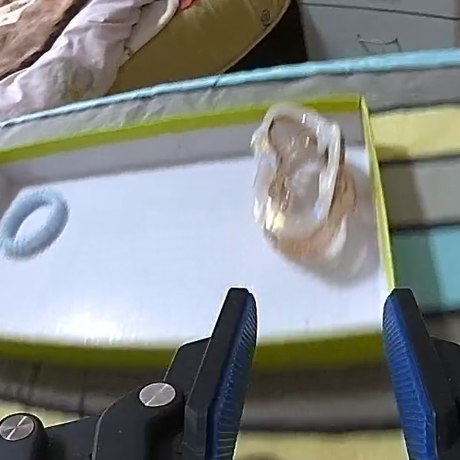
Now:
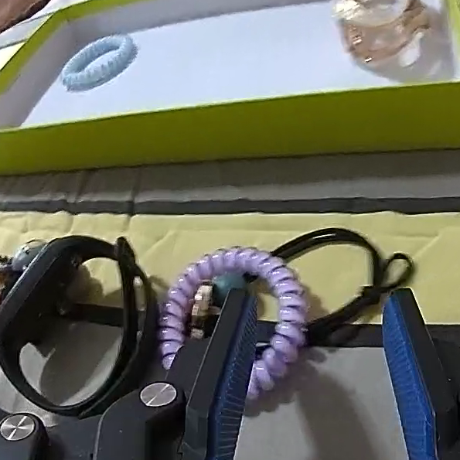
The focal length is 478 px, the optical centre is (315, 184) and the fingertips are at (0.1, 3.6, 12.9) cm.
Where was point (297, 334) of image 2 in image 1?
out of view
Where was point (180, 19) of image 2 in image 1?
[111, 171]
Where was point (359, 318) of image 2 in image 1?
out of view
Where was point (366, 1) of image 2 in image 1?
[287, 200]
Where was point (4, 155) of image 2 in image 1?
out of view
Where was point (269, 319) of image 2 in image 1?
out of view
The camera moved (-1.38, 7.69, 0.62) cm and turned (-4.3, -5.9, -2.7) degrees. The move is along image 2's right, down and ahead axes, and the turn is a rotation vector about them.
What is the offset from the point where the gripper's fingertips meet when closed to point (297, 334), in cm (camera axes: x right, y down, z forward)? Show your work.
Same point in image 1: out of view, so can't triangulate
Depth ≈ 13.6 cm
Right of the camera = (x − centre x) × depth ÷ focal length = (297 − 315) × 13.6 ÷ 478 = -0.5 cm
Down from the camera = (y − centre y) × depth ÷ focal length = (334 − 184) × 13.6 ÷ 478 = 4.3 cm
Offset = (right, down, depth) − fingertips = (-0.5, 4.3, 13.6) − (0.1, 3.6, 12.9) = (-0.6, 0.7, 0.7) cm
If I closed now, would that point be between the fingertips? yes
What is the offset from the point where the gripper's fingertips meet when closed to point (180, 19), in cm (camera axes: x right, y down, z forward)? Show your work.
Same point in image 1: (111, 171)
Lens distortion: too large to triangulate
Depth ≈ 30.9 cm
Right of the camera ≈ -9.4 cm
Down from the camera ≈ -11.5 cm
Offset = (right, down, depth) − fingertips = (-9.4, -11.5, 30.9) − (0.1, 3.6, 12.9) = (-9.5, -15.1, 18.0) cm
If I closed now, would that point be between the fingertips? no
